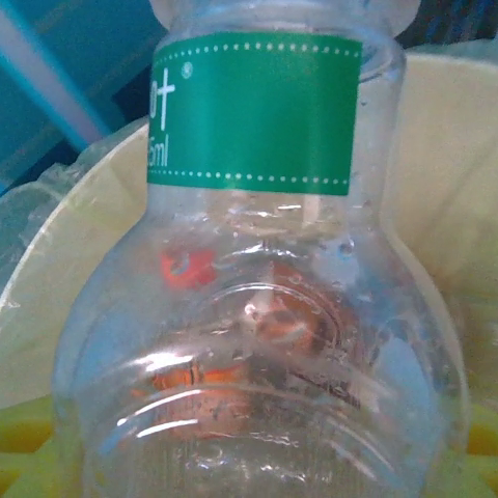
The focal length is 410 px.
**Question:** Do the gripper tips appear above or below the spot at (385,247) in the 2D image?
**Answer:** Below

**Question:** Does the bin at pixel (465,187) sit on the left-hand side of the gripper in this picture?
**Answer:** No

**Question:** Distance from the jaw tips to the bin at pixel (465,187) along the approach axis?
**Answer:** Approx. 12.9 cm

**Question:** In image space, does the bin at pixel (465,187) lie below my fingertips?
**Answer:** No

